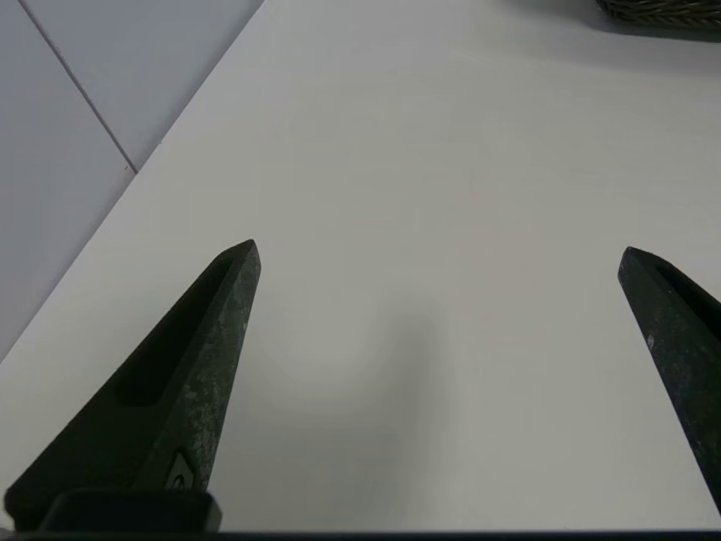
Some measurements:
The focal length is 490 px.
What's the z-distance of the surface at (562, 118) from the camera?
Depth: 322 millimeters.

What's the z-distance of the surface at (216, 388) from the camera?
Depth: 94 millimeters.

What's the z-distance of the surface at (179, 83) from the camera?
Depth: 353 millimeters.

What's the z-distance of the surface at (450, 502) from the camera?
Depth: 201 millimeters.

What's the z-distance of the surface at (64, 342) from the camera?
Depth: 262 millimeters.

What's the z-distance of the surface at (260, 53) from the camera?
Depth: 389 millimeters.

